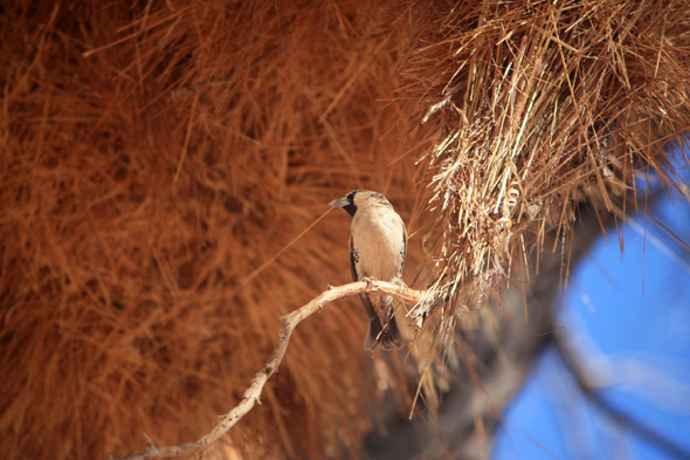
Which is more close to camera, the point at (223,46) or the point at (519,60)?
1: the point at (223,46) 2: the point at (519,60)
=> 2: the point at (519,60)
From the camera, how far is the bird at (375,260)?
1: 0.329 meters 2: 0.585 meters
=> 2: 0.585 meters
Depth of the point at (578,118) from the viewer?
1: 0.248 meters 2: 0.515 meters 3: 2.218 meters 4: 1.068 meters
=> 2: 0.515 meters
